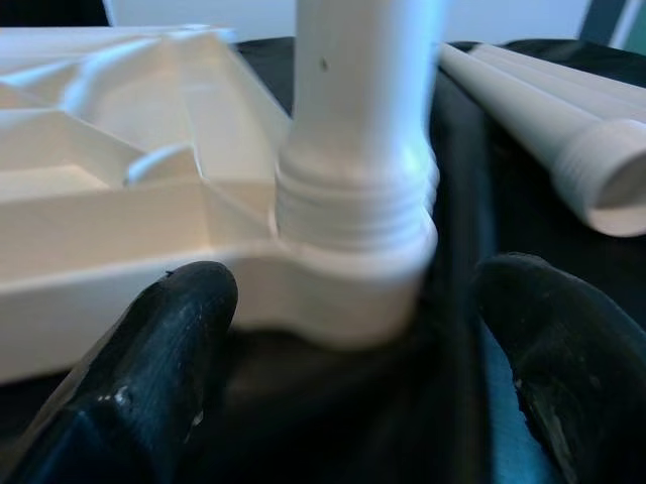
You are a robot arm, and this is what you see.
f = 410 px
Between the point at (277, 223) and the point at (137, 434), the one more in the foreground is the point at (137, 434).
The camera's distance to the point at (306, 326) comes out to 0.124 metres.
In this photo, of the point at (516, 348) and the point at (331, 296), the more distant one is the point at (331, 296).
